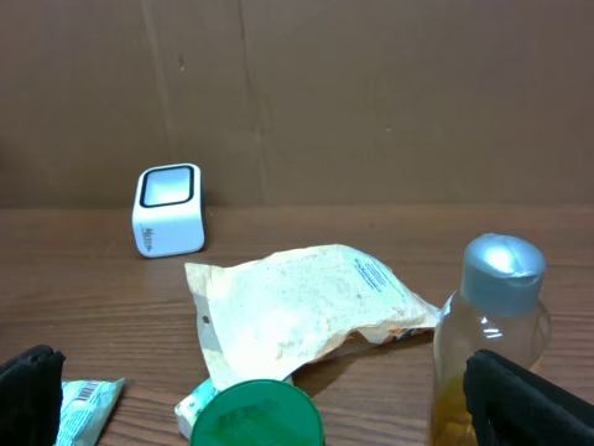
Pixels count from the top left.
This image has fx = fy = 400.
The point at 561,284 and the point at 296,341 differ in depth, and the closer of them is the point at 296,341.
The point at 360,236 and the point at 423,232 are 8.1 centimetres apart.
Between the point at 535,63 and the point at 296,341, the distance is 45.6 centimetres.
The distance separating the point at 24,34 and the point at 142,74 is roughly 20.5 centimetres.
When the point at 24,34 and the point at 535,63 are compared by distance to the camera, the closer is the point at 535,63.
